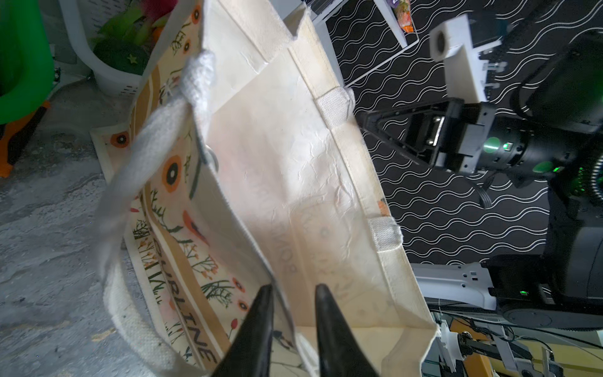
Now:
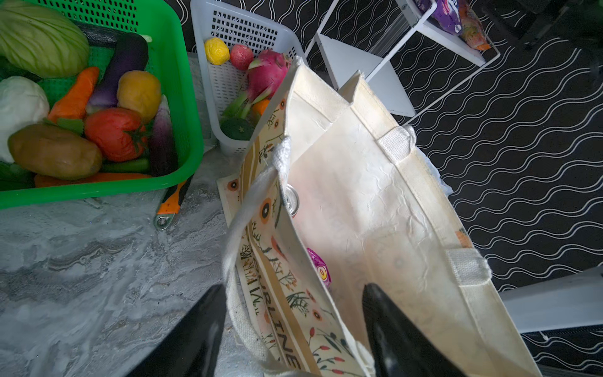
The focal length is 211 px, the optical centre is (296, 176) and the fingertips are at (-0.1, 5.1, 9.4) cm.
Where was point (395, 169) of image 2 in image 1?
[330, 135]
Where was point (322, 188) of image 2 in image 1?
[247, 152]
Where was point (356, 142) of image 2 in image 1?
[292, 99]
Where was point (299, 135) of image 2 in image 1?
[222, 73]
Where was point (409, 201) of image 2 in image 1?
[340, 170]
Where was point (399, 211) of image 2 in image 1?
[329, 180]
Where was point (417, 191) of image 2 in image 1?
[349, 160]
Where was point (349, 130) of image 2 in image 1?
[285, 82]
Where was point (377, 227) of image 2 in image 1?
[305, 197]
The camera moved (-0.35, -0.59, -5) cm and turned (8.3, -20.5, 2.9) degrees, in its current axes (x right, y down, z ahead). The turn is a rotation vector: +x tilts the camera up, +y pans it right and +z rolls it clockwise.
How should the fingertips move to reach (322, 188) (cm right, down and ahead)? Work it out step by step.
Match in image 1: (247, 152)
Lens distortion: small
With the camera's turn undone = (247, 152) rotated by (-8.3, 20.5, -2.9) degrees = (323, 184)
Parallax in y = 184 − 188 = -4 px, too small to triangulate
Depth by eye ≈ 34.3 cm
Right of the camera ≈ 4.2 cm
Down from the camera ≈ 1.8 cm
Offset = (right, down, depth) − fingertips = (4.2, 1.8, 34.3) − (-0.1, 5.1, 9.4) = (4.3, -3.3, 24.9) cm
Between the fingers? no
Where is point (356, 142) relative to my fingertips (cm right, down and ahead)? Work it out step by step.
Match in image 1: (292, 99)
Lens distortion: small, but non-square pixels can throw off triangulation
Depth by eye ≈ 27.8 cm
Right of the camera ≈ 7.9 cm
Down from the camera ≈ -4.2 cm
Offset = (right, down, depth) − fingertips = (7.9, -4.2, 27.8) − (-0.1, 5.1, 9.4) = (8.0, -9.3, 18.4) cm
Between the fingers? no
